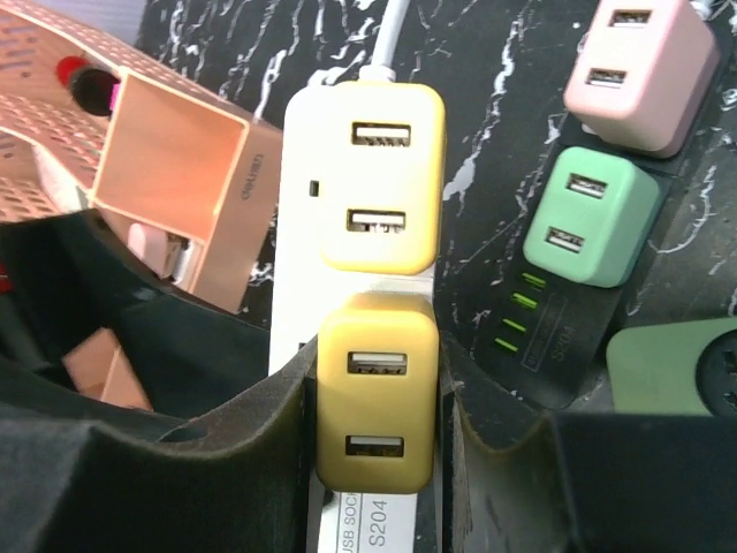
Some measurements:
Is pixel <177, 86> nearer the camera than pixel <385, 180>, or is it the reverse? Answer: pixel <385, 180>
Please determine how far apart pixel <607, 135> and pixel <620, 210> are. Use m. Answer: 0.033
Estimate how far from the lens pixel <607, 135> is. Use m. Answer: 0.161
depth of pixel <252, 199>
Use m. Answer: 0.337
Find the depth of pixel <308, 505>. Use m. Answer: 0.111
How far is it from pixel <252, 199> over to pixel <324, 267> (m)? Answer: 0.202
